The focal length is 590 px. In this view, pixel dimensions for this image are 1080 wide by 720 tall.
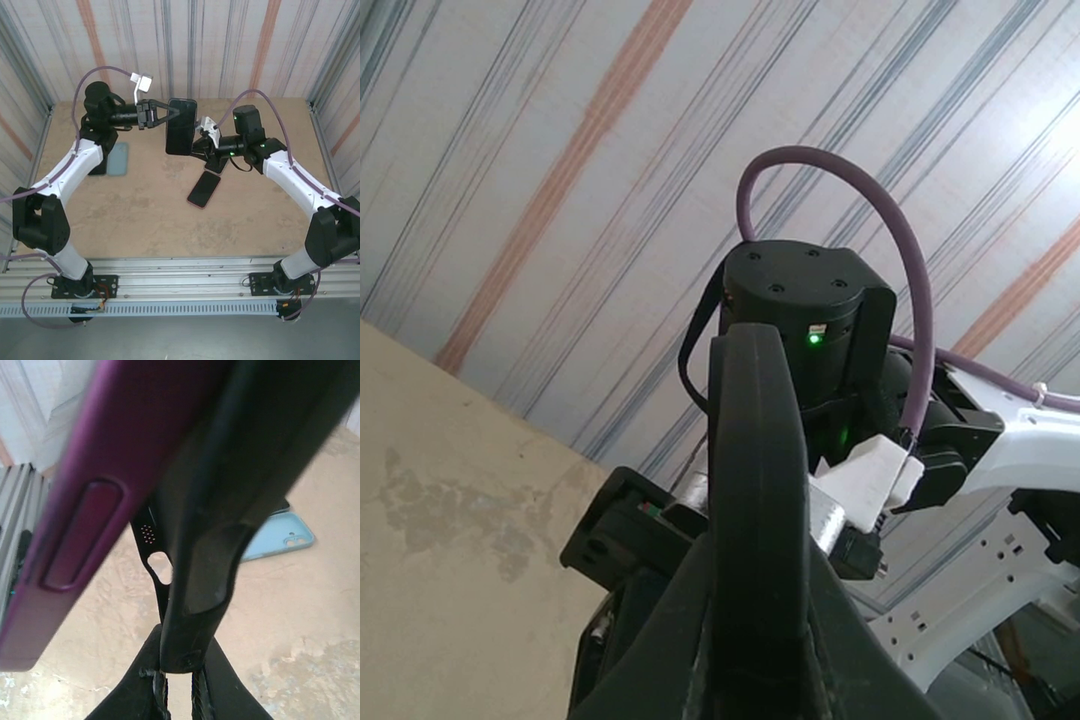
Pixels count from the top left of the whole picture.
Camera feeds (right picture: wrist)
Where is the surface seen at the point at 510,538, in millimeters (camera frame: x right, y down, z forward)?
(-203, 174, 574)

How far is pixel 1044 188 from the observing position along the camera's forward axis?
0.667 m

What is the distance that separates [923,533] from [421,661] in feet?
2.189

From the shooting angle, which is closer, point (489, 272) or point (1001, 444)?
point (1001, 444)

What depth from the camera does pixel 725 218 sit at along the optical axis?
69.2 cm

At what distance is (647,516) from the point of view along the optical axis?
201mm

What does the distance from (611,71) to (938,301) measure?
18.42 inches

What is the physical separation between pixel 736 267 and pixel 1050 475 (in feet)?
0.822

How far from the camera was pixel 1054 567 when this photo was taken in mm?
432

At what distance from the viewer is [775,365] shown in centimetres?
8.7

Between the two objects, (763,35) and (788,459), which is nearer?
(788,459)

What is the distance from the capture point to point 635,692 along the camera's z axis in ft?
0.181

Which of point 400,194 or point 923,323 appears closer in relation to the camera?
point 923,323

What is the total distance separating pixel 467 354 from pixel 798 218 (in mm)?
457

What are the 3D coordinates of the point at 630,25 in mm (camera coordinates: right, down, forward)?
(-94, -355, 616)

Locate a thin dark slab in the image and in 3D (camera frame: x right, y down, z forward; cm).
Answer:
(756, 450), at (0.4, 1.1, 7.0)

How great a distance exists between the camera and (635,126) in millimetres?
655

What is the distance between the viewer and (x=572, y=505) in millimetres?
664
